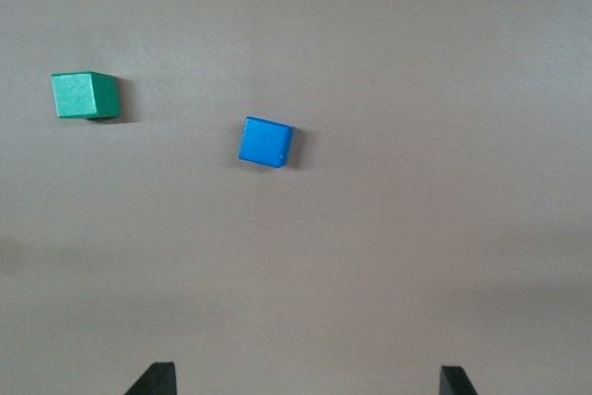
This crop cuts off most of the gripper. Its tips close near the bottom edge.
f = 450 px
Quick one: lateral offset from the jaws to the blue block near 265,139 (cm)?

left: 7

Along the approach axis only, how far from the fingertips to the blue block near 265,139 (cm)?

36

